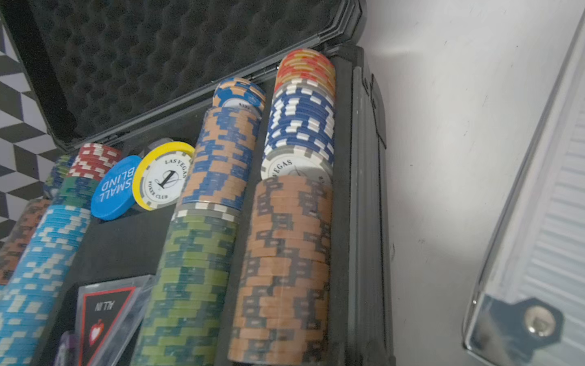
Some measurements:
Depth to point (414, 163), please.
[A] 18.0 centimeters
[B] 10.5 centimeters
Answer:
A
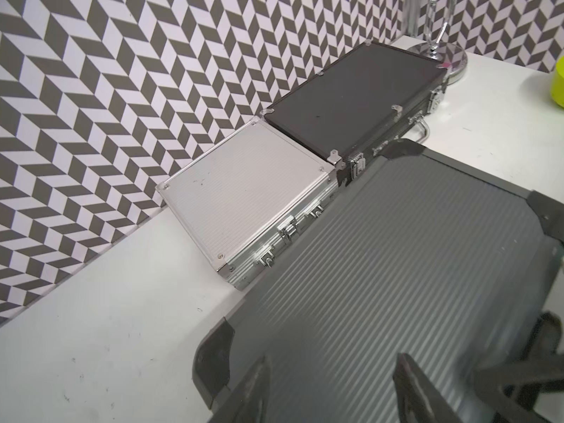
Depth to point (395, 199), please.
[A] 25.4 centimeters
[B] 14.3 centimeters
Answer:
A
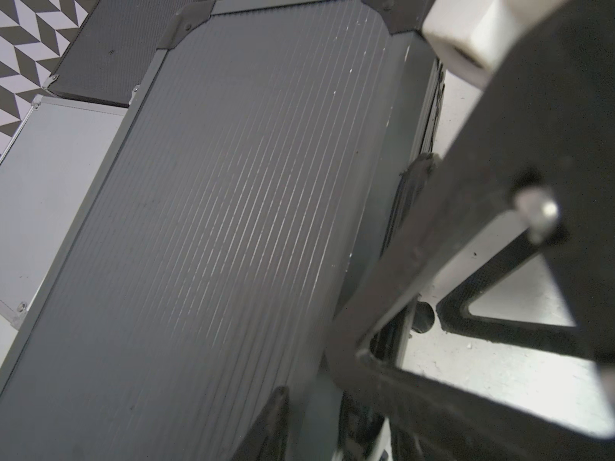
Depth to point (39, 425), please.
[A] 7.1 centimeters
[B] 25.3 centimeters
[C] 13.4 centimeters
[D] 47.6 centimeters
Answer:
C
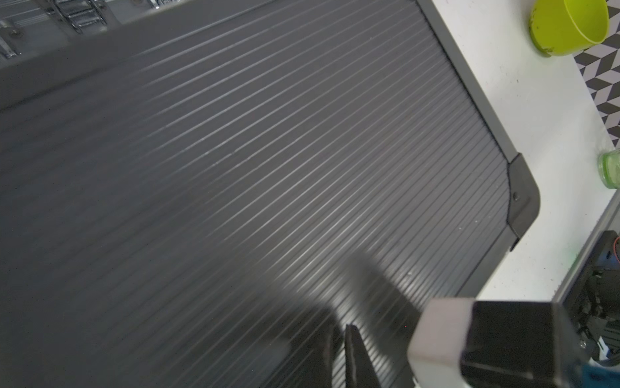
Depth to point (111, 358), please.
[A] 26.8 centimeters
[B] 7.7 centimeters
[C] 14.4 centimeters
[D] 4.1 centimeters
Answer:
B
